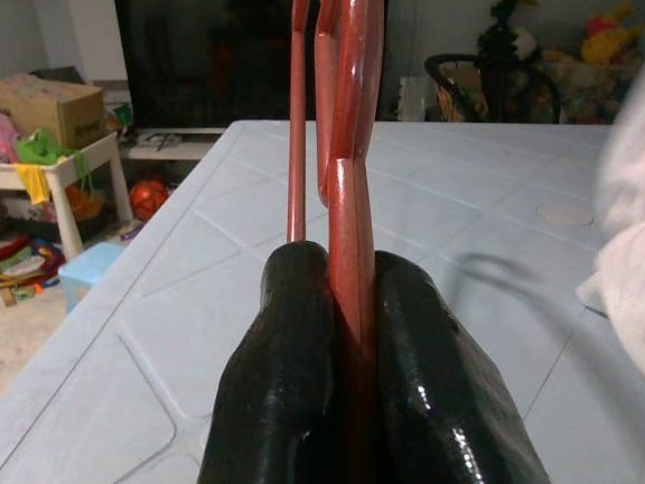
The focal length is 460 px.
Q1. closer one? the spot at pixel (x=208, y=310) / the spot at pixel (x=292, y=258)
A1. the spot at pixel (x=292, y=258)

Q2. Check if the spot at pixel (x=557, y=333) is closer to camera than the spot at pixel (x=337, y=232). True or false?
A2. false

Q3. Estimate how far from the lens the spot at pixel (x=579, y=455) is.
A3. 20 cm

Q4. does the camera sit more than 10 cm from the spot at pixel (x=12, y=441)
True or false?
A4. true

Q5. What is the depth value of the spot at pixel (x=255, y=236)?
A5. 39 cm

